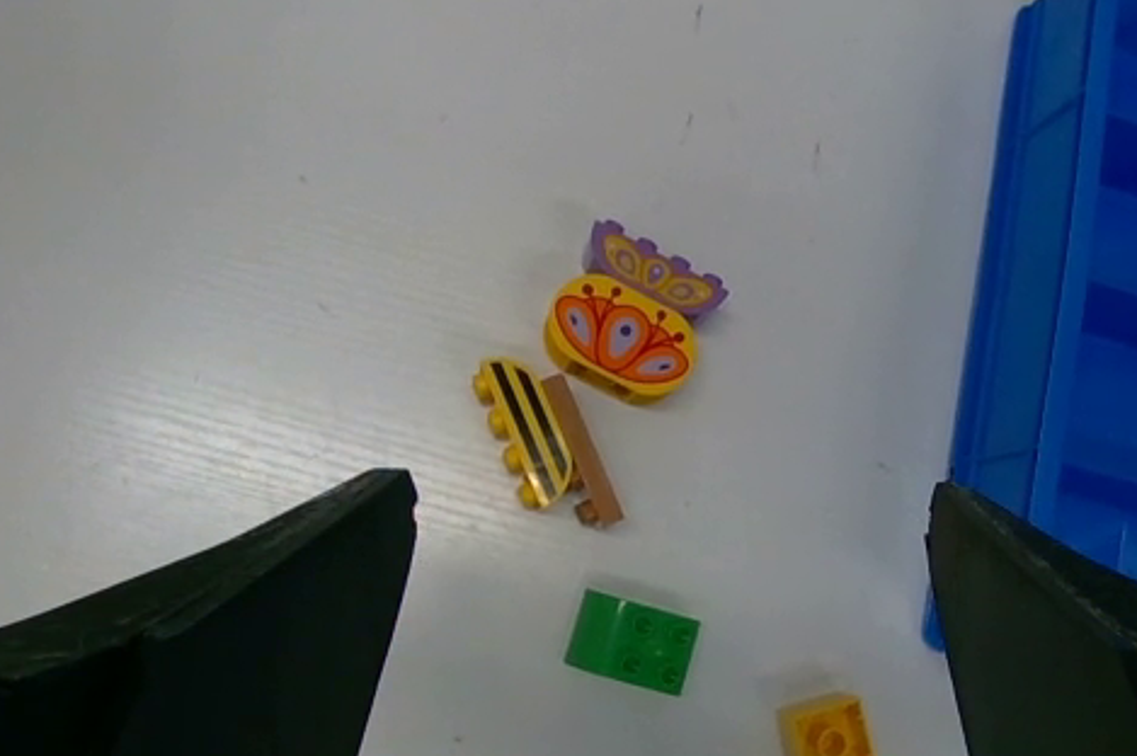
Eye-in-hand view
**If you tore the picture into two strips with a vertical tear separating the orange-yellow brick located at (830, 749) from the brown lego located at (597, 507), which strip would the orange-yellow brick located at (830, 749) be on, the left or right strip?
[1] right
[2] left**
1

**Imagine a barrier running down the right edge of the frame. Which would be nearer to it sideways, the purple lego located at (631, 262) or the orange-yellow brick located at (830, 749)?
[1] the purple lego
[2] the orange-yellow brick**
2

